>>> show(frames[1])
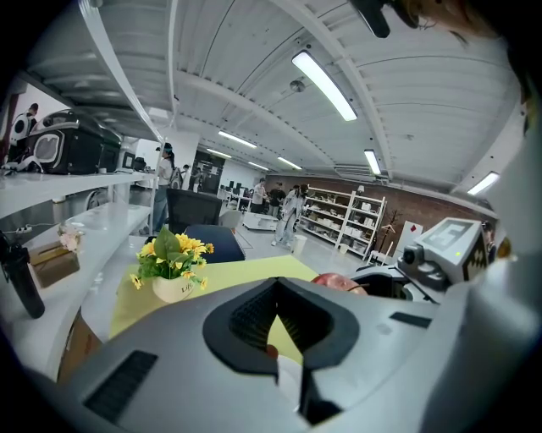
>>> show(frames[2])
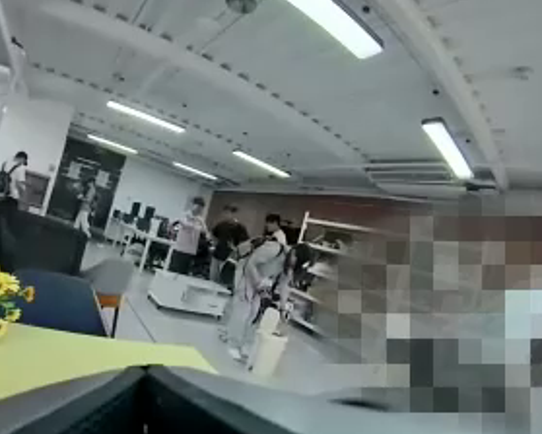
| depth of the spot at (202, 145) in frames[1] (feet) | 14.8 |
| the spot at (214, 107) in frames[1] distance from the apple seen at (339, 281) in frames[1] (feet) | 12.8 |
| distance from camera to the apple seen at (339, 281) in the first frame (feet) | 0.4 |
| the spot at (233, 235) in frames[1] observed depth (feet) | 2.8 |
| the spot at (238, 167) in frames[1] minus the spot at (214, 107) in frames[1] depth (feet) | 8.3 |
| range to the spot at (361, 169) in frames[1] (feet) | 11.3 |
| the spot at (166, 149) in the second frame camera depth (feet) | 15.4 |
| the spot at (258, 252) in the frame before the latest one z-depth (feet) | 7.7 |
